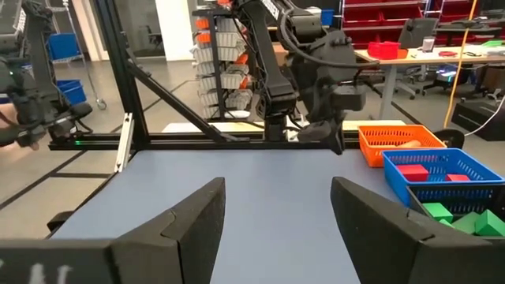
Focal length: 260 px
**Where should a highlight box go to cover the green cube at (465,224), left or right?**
right

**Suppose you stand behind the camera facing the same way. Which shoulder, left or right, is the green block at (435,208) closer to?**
right

